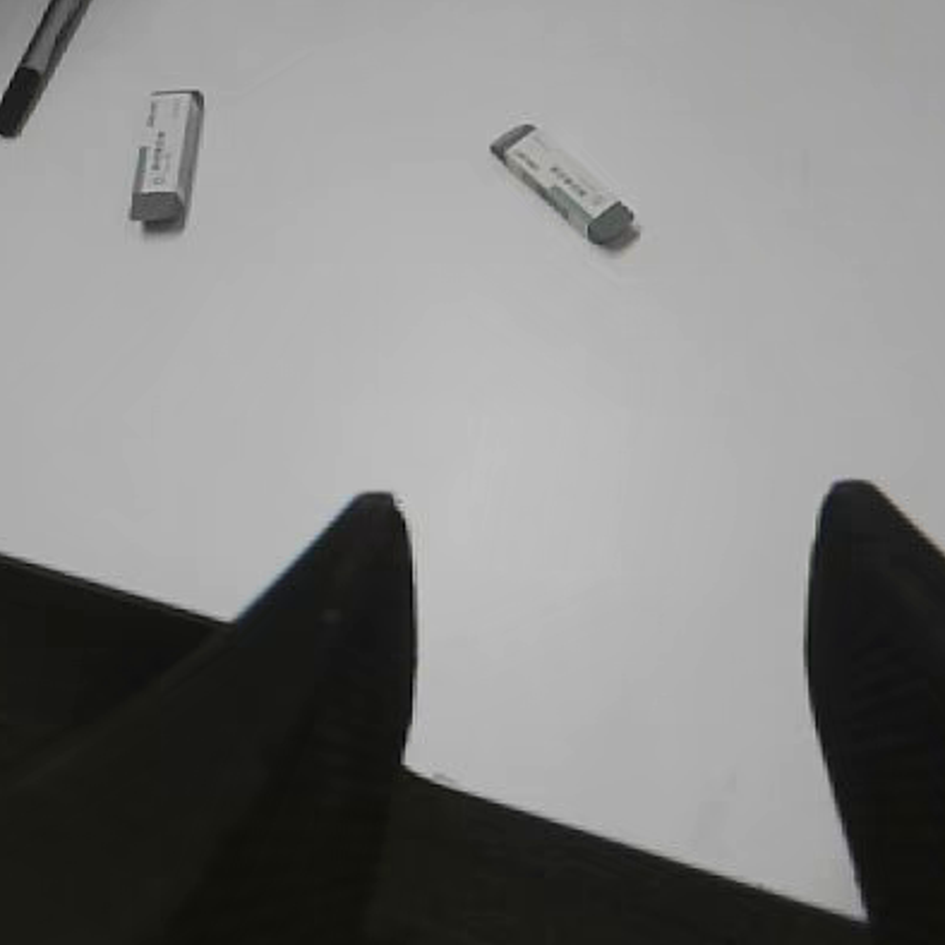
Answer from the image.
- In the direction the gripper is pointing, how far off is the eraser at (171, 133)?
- 32.2cm
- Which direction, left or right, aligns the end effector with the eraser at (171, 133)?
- Left
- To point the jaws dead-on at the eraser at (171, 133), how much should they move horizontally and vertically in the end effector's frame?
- 15.3cm to the left, 3.7cm down
